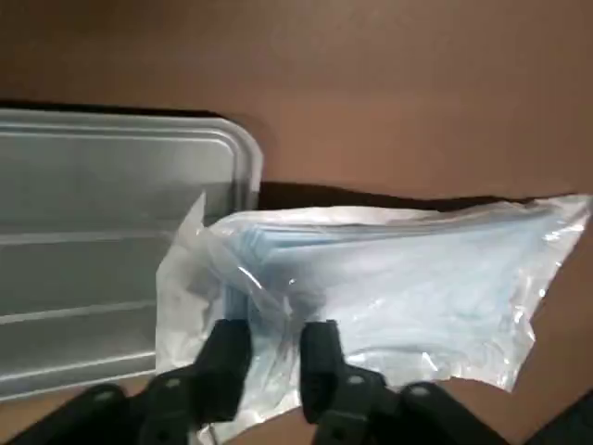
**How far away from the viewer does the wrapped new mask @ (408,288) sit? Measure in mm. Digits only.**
194

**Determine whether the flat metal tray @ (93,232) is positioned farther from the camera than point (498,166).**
No.

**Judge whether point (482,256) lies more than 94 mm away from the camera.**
Yes.

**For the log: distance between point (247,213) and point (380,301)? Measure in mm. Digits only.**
93

